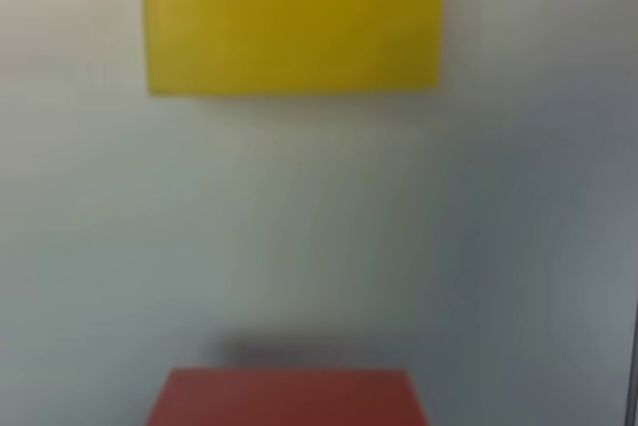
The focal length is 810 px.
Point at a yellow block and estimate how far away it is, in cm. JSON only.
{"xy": [210, 47], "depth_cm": 11.2}
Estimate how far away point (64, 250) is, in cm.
14.5
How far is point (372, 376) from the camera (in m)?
0.135
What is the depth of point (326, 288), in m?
0.151
